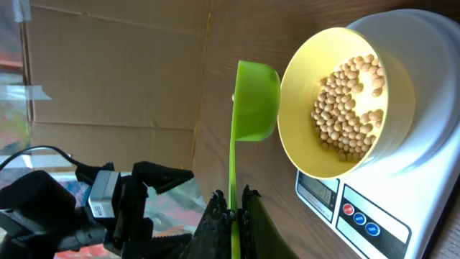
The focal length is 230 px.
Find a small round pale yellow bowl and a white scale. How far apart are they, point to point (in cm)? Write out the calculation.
Small round pale yellow bowl: at (338, 44), depth ≈ 19.2 cm
White scale: at (381, 205), depth ≈ 19.8 cm
Difference across the image ≈ 14.2 cm
Depth difference = 19.8 - 19.2 = 0.6 cm
Straight-line distance = √(difference across the image² + depth difference²) = √(14.2² + 0.6²) = 14.2 cm
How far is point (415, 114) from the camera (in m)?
0.161
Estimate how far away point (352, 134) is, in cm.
20.1
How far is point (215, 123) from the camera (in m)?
0.753
